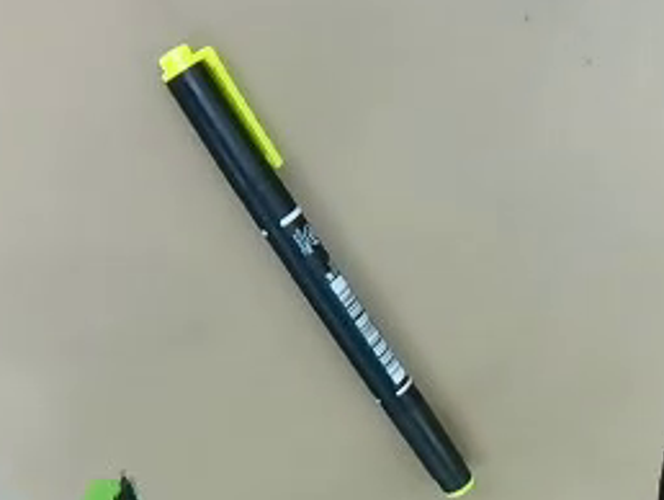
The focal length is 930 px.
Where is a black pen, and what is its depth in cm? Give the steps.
Pixel: (199, 81)
Endpoints: (178, 48), (457, 497)
Size in pixels = sqrt((457 - 178)^2 + (497 - 48)^2) = 529 px
True size ≈ 13.3 cm
Distance from the camera = focal length * true size / size in pixels = 930 * 13.3 / 529 = 23.4 cm
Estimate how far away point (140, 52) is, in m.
0.22
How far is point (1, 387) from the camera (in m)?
0.24
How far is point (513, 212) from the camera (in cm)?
22.5
